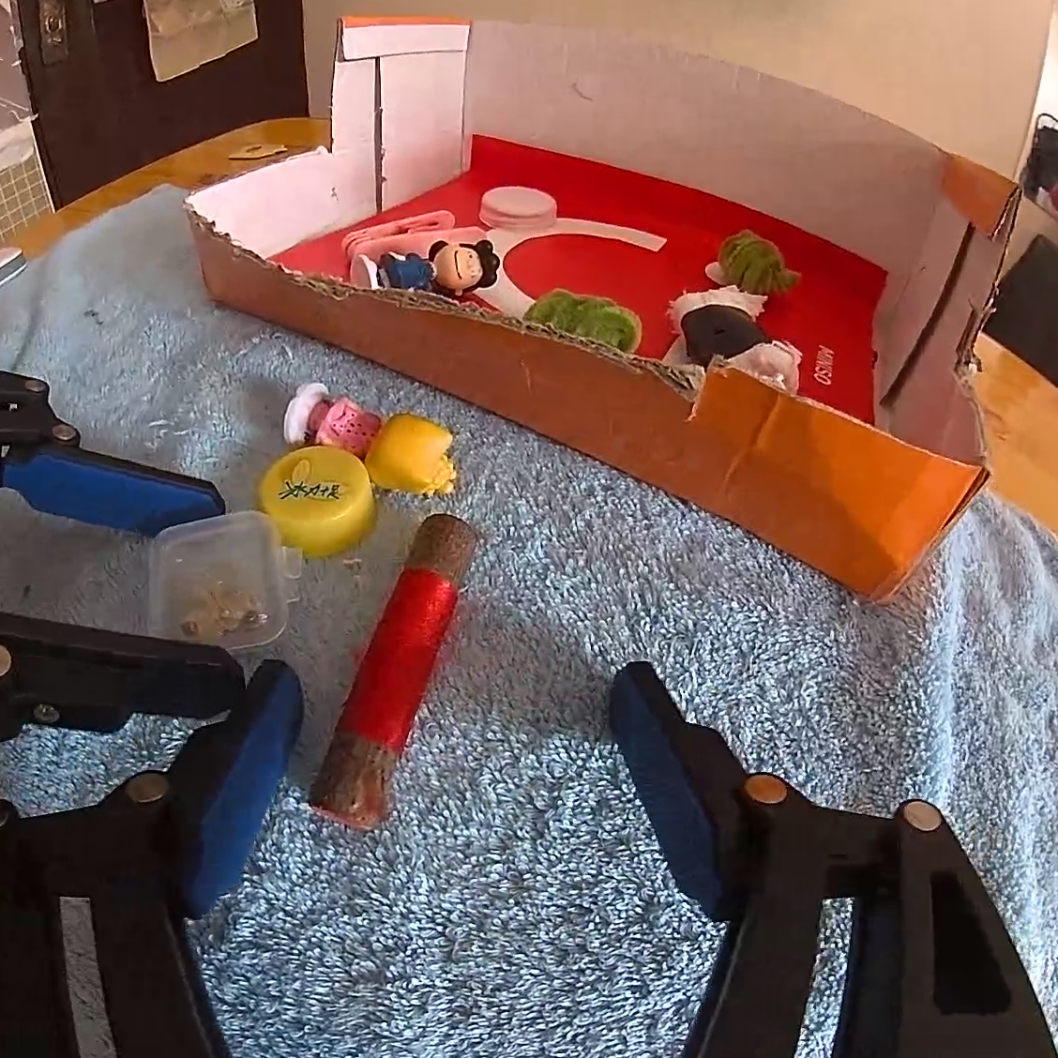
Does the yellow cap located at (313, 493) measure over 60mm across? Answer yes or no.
No

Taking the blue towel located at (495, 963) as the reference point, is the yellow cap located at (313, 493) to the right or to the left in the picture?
left

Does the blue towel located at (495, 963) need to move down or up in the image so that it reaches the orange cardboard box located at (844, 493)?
up

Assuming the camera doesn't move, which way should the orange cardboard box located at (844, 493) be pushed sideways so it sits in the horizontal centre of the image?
left

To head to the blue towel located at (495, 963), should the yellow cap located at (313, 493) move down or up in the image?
down

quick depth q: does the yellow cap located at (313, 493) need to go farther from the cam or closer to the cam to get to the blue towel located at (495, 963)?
closer

